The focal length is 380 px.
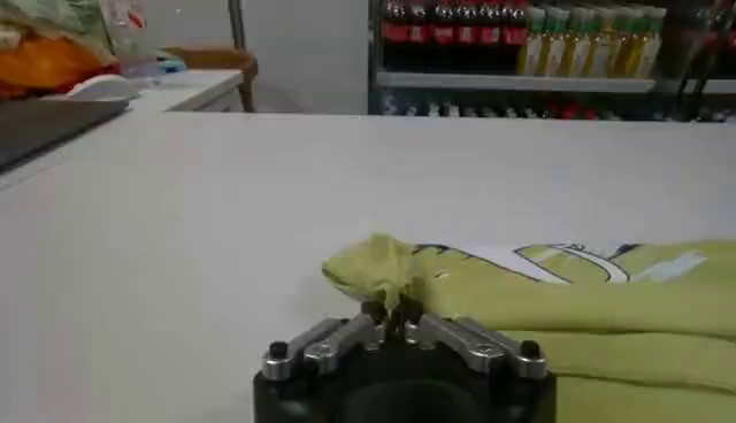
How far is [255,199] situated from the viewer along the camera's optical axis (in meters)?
0.351

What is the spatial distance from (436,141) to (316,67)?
4.820ft

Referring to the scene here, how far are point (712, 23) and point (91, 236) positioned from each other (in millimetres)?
1480

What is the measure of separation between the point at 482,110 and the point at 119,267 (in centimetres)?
137.2

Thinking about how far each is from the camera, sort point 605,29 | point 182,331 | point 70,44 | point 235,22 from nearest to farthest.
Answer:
point 182,331 < point 70,44 < point 605,29 < point 235,22

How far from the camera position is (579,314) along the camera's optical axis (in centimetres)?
22.2

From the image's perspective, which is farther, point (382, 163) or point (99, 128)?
point (99, 128)

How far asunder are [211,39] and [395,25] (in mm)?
1021

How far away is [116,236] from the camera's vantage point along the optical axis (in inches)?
11.66

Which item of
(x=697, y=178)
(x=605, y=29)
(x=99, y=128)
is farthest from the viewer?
(x=605, y=29)

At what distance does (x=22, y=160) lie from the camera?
1.380ft

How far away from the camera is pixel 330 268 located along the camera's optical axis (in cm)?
24.5

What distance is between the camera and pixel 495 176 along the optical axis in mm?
401

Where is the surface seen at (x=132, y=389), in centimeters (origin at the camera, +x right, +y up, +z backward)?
(-11.4, -8.3, -18.1)

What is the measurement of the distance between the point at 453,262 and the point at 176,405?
0.177 m

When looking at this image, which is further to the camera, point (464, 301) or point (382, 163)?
point (382, 163)

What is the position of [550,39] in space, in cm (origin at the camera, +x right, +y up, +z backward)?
(56.8, 55.4, -118.1)

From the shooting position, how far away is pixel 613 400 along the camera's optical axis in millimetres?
177

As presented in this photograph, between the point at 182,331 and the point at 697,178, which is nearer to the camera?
the point at 182,331

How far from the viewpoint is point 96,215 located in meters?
0.324

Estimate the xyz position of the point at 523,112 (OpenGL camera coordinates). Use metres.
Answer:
(0.577, 0.388, -1.411)

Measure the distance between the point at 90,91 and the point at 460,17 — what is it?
1004 millimetres

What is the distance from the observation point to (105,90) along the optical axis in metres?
0.657
